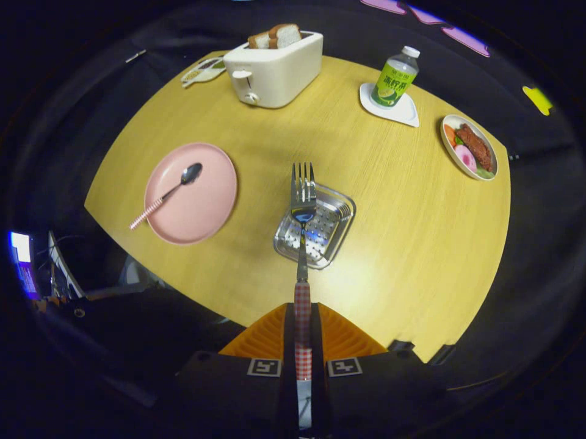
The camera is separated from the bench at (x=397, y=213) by 316 mm.
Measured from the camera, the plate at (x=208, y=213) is 332 mm away.
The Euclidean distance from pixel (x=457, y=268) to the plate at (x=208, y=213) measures 496 mm.
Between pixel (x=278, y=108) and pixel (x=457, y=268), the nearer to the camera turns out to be pixel (x=457, y=268).
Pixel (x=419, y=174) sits 324 mm from the camera.
